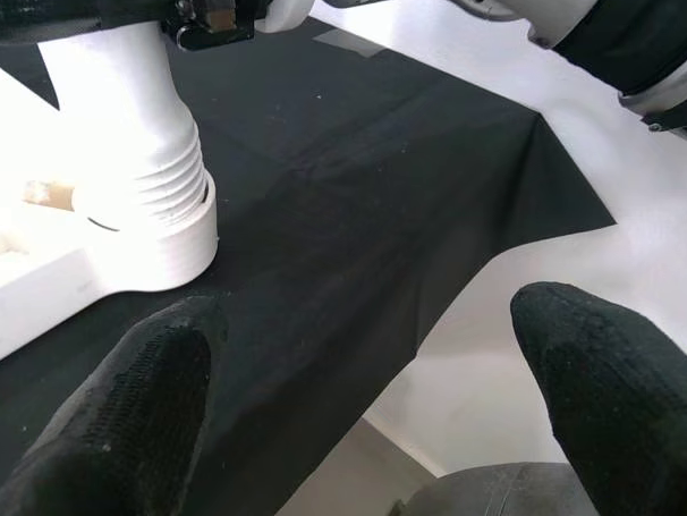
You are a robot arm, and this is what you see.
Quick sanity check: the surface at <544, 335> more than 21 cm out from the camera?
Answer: no
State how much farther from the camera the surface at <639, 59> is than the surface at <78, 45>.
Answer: 4.1 cm
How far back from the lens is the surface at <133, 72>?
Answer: 17.3 cm
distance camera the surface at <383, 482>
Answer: 83.6 cm
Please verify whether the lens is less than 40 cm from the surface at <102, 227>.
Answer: yes
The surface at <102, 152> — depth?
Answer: 19.1 cm
